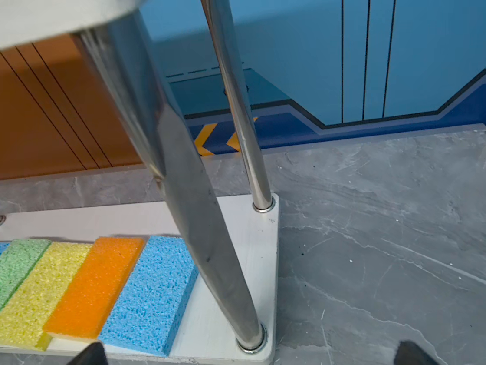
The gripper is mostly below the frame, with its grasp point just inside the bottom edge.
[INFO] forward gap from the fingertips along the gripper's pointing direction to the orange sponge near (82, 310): 0.167 m
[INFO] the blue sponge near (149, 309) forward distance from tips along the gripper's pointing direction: 0.159 m
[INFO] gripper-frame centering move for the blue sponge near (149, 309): left: 0.102 m, down: 0.153 m
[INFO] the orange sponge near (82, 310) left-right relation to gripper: left
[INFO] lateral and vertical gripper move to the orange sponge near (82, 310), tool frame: left: 0.178 m, down: 0.163 m
